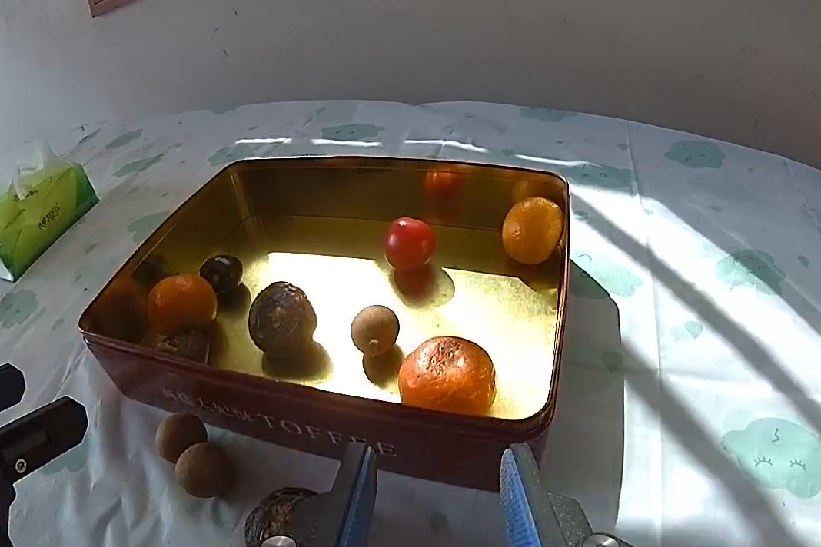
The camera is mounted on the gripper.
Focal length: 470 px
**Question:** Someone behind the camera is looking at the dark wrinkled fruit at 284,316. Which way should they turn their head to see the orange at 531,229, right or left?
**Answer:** right

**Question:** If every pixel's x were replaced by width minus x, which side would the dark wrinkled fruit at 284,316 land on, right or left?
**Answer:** right

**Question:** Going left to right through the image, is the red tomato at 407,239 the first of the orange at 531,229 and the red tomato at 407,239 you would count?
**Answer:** yes

